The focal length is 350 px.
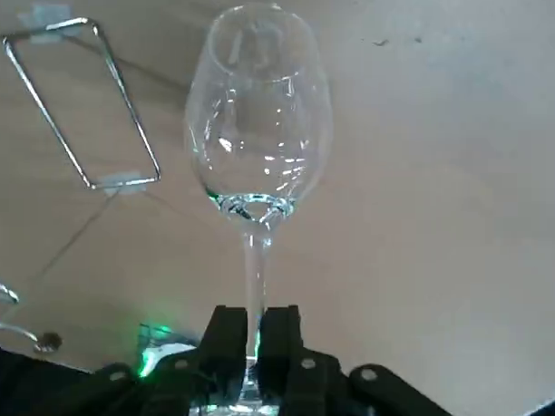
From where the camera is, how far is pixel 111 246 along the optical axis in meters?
0.568

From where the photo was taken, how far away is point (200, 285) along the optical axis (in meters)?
0.593

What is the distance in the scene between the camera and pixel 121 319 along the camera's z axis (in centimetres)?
68.2

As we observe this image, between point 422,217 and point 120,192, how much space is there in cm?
41.7

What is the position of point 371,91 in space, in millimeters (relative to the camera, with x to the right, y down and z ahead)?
(100, -125, 376)

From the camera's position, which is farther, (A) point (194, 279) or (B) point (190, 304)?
(B) point (190, 304)

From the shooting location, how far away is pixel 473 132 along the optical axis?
386 mm

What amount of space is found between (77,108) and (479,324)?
663 millimetres

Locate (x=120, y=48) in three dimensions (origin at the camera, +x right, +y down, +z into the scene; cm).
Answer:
(-17.3, -17.6, 38.7)

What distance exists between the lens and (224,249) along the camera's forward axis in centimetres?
53.6

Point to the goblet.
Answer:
(258, 119)

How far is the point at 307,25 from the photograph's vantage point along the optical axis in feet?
1.145

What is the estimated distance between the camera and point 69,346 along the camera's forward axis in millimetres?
774

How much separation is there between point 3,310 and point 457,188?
875 millimetres

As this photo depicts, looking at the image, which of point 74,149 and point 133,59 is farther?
point 74,149

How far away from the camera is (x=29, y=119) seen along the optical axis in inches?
17.81

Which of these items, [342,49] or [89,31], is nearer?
[342,49]

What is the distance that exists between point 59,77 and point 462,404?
34.72 inches
